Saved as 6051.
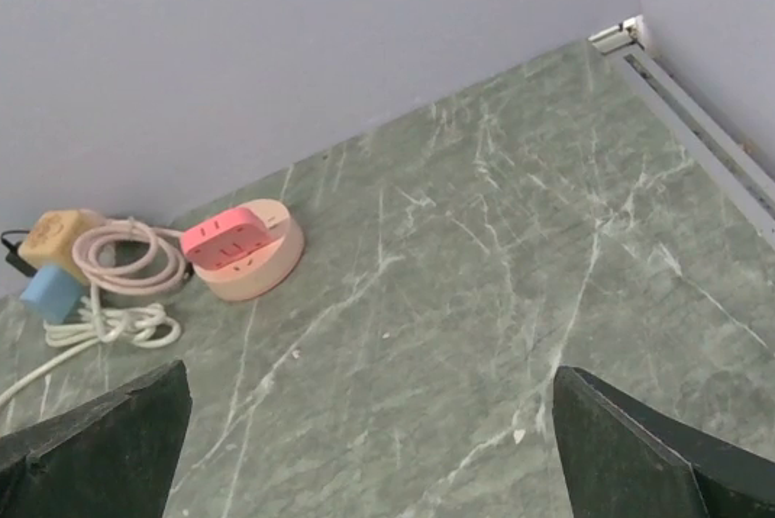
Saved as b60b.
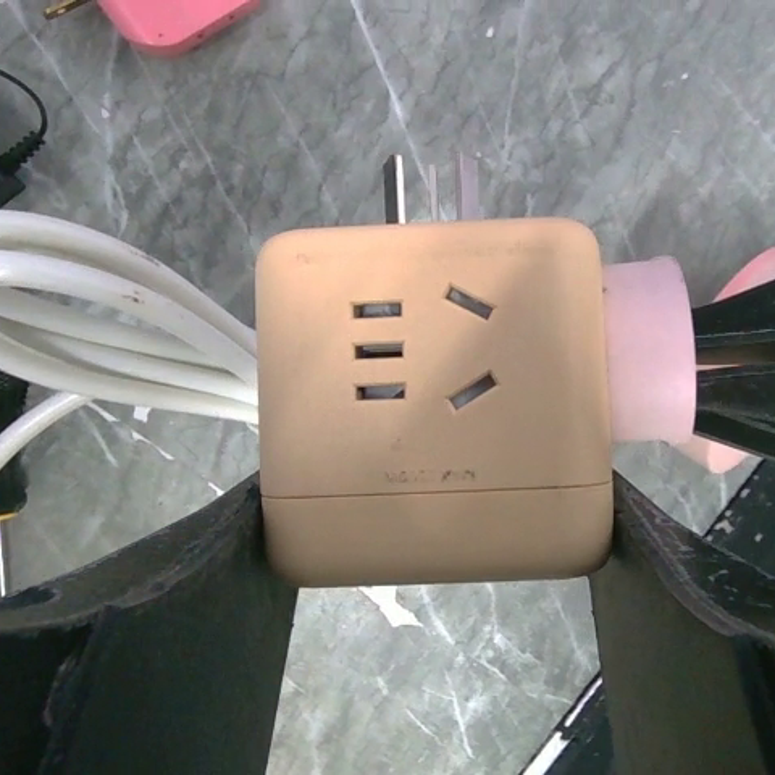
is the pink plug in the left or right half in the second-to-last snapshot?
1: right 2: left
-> 2
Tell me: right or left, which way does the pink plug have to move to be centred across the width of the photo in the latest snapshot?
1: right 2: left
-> 1
